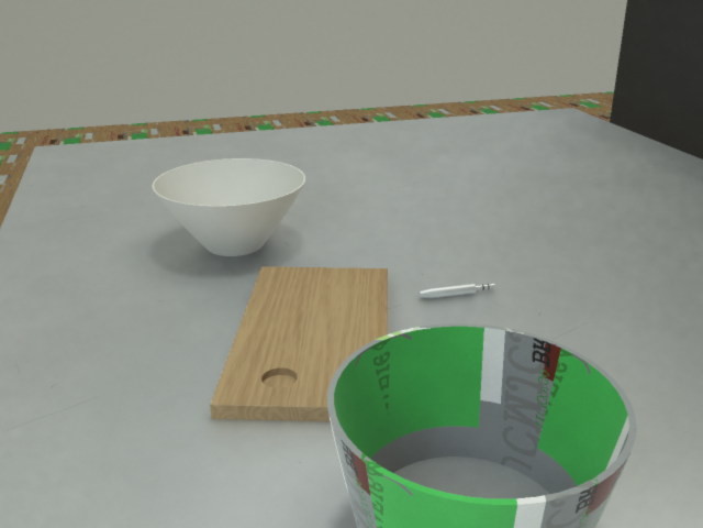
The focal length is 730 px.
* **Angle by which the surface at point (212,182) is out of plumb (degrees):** 32
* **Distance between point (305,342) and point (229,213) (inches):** 4.8
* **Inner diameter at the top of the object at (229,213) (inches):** 4.1
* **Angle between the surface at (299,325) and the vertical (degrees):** 90
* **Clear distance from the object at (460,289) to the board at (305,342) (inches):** 0.7
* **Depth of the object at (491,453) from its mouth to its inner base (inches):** 2.3
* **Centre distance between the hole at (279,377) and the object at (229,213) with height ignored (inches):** 7.6
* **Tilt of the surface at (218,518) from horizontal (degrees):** 0
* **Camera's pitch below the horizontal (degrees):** 25
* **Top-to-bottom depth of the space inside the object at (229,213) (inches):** 1.8
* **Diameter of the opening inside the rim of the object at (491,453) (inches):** 3.9
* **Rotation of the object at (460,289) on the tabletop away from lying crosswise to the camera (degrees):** 13
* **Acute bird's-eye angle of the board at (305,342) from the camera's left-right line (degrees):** 87
